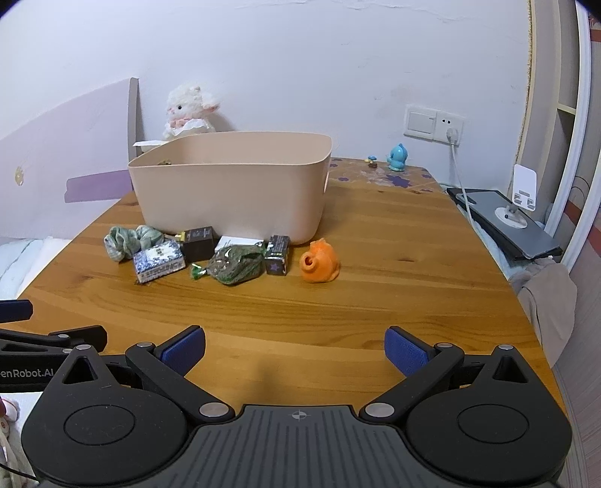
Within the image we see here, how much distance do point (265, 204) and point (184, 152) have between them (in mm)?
280

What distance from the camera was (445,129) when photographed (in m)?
0.646

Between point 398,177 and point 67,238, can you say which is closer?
point 398,177

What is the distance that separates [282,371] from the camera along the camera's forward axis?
23.0 cm

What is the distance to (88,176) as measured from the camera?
72.5 centimetres

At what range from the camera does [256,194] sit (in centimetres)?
32.5

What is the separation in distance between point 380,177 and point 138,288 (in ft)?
1.820

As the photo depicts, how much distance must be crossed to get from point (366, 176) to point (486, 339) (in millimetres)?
473

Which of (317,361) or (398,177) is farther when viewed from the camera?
(398,177)

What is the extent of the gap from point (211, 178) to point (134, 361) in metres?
0.284

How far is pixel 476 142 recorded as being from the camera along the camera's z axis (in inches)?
25.70

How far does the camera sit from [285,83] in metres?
0.636

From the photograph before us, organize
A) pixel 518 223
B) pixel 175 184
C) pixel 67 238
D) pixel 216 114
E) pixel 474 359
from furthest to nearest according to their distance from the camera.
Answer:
1. pixel 67 238
2. pixel 216 114
3. pixel 518 223
4. pixel 175 184
5. pixel 474 359

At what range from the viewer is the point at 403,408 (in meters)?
0.058

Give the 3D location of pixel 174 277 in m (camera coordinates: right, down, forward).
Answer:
(-0.157, 0.018, 0.326)

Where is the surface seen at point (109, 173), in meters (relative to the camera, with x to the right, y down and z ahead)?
(-0.609, -0.288, 0.717)

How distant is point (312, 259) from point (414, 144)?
59.2 centimetres

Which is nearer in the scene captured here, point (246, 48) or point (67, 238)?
point (246, 48)

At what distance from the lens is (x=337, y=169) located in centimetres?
65.1

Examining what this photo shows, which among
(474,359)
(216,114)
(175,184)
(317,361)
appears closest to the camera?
(474,359)

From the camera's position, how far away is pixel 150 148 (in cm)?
57.8

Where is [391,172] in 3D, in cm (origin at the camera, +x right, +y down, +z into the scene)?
(23.3, -23.3, 66.4)

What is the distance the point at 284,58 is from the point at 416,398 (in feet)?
2.570
